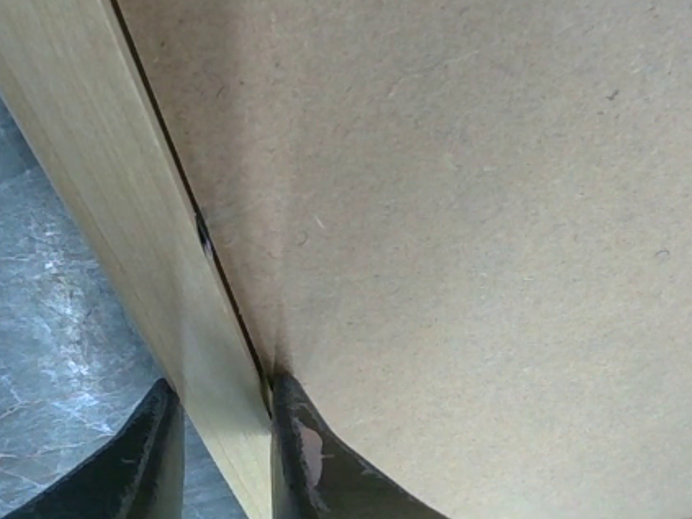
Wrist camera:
The backing board at 547,202 is how far from the camera?
13.1 cm
The surface at 601,324 is how far from the camera?
16.3 cm
The surface at 440,364 is how far from the camera?
15.9 cm
The surface at 622,7 is how far from the camera?
10.7 cm
The surface at 669,506 is how far from the camera?
25.4 cm
The surface at 136,359 is how far from the camera?
14.1 cm
Next, the distance between the surface at 136,359 and the backing board at 547,202.
8.4 cm
How far into the scene is the surface at 655,239, counting from the camera?
14.6 cm
